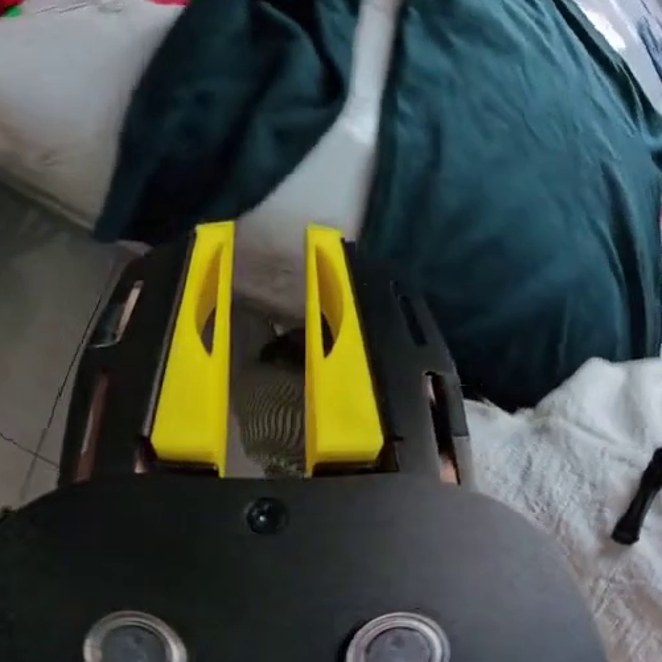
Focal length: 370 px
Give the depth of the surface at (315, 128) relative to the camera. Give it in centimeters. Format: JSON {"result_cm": 22.5}
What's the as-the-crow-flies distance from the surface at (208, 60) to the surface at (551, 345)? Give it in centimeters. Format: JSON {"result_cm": 39.1}
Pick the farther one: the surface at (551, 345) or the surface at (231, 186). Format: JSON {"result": "surface at (551, 345)"}
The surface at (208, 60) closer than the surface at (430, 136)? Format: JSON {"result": true}
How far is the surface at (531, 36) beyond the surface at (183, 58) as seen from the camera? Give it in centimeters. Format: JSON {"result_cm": 14.2}
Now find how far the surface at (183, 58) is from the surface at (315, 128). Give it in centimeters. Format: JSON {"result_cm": 10.5}
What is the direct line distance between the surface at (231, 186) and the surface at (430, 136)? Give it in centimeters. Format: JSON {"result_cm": 17.6}
